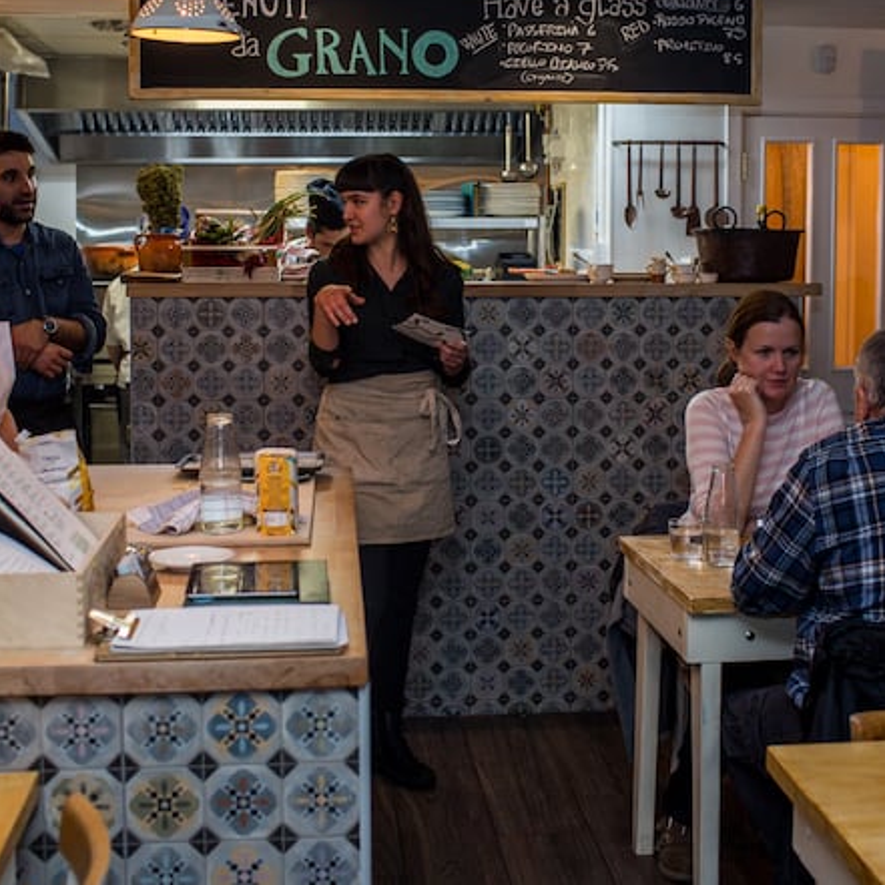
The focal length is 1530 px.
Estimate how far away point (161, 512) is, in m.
3.140
